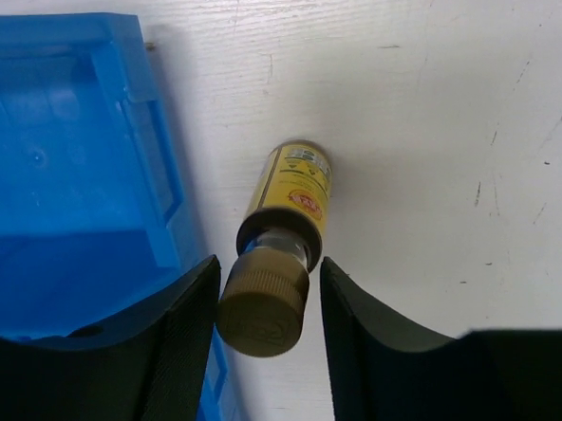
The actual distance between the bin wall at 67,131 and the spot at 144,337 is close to 234 millimetres.
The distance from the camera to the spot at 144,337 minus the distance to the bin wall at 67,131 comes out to -185 millimetres.
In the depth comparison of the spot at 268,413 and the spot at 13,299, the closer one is the spot at 13,299.
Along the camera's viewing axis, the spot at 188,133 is 248 millimetres out.
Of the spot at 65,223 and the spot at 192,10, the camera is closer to the spot at 192,10.
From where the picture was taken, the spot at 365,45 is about 213 millimetres away.
